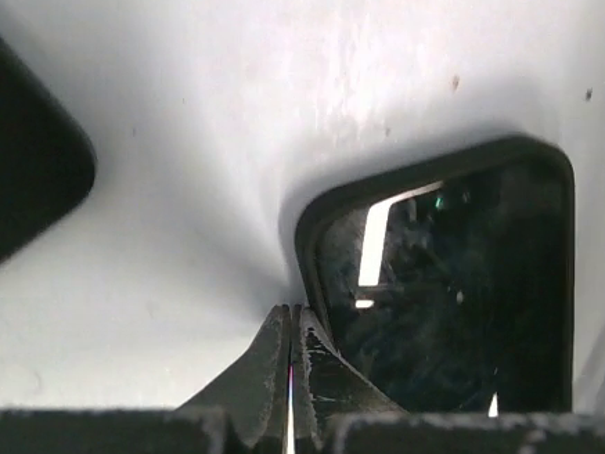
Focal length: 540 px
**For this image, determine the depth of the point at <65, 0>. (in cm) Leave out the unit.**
10.8

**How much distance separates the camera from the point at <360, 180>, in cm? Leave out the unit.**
13.8

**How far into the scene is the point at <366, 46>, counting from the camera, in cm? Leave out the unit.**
12.6

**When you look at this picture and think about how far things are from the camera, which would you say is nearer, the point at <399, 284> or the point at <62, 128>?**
point at <62, 128>

